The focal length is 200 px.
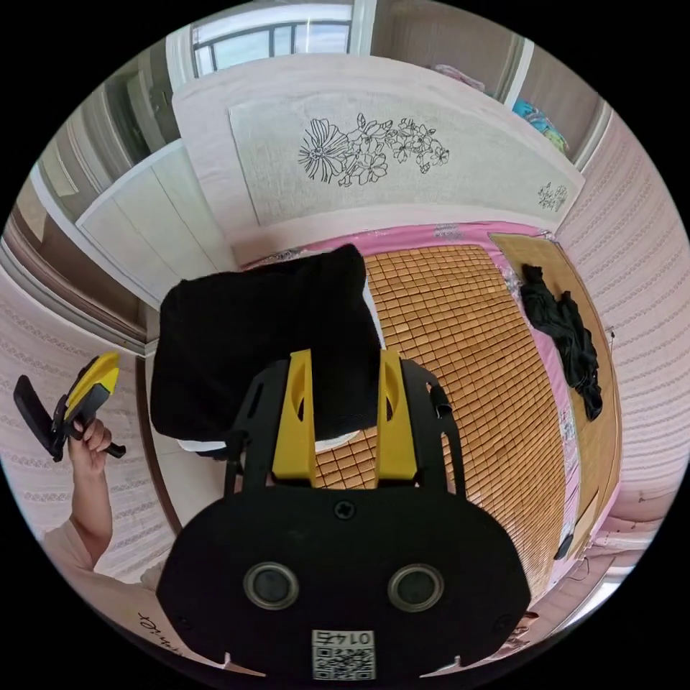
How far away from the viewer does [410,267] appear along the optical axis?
1.630 ft

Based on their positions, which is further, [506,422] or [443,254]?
[443,254]

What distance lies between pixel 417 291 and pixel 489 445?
41.4 centimetres

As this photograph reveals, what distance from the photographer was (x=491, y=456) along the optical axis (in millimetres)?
355

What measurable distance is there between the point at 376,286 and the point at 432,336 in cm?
17.8

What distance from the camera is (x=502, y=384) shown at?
0.410m

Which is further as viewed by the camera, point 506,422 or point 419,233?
point 419,233

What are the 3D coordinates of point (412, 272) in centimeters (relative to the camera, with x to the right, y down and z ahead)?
(18.2, -20.6, 49.2)

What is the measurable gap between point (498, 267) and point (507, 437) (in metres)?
0.548

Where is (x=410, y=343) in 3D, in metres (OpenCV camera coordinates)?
(0.149, -0.017, 0.429)

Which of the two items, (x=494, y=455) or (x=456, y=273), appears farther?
(x=456, y=273)

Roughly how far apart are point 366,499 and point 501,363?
0.558 metres

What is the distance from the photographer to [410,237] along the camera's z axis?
0.534 meters

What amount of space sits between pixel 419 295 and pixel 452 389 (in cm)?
24.1

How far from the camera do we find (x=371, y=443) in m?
0.359

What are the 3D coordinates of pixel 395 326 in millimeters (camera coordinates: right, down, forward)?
(117, -54, 439)

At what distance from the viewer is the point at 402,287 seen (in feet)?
1.556

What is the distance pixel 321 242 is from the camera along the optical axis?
51.1 cm

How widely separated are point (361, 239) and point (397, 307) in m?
0.231

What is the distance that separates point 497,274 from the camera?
1.730ft

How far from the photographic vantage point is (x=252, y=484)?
5.4 cm
